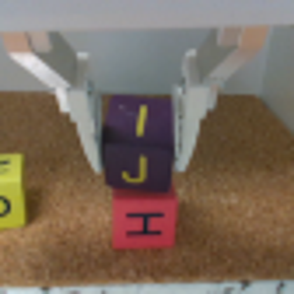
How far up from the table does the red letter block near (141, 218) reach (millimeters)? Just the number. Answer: 36
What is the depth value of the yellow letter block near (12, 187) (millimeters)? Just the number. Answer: 208
